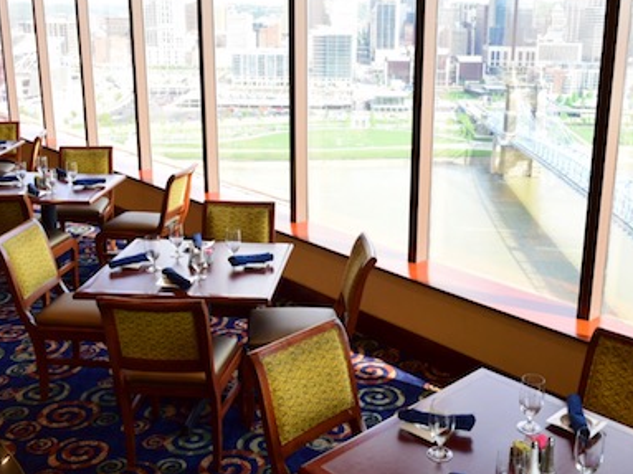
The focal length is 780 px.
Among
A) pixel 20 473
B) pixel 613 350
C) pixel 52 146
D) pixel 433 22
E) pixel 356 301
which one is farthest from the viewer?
pixel 52 146

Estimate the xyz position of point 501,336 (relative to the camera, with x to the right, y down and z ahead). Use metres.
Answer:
(1.07, 0.57, 4.46)

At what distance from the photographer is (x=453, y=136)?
4974mm

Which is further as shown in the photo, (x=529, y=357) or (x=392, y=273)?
(x=392, y=273)

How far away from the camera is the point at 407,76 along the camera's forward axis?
5.13 m

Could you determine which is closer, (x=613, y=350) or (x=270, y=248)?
(x=613, y=350)

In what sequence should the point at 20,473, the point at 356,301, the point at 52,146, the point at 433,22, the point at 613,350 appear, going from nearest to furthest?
1. the point at 20,473
2. the point at 613,350
3. the point at 356,301
4. the point at 433,22
5. the point at 52,146

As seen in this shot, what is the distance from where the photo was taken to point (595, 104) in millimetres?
3991

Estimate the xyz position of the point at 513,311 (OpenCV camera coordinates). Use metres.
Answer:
(1.13, 0.43, 4.41)

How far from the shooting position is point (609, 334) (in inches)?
118

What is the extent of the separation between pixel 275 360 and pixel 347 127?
3163 mm

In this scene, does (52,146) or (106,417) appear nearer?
(106,417)

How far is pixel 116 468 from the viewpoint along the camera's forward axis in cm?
384

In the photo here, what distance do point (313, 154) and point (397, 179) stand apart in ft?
3.00

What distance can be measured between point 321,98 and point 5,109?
723cm

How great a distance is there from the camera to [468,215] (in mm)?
5050

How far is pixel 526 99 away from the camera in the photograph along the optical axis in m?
4.51

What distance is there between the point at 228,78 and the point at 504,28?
9.69ft

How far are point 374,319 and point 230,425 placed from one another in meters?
1.44

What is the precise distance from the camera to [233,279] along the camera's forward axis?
165 inches

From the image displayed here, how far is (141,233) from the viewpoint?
633 cm

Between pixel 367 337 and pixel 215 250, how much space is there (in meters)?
1.29

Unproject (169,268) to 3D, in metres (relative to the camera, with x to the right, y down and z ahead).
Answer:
(-0.80, 0.17, 4.28)
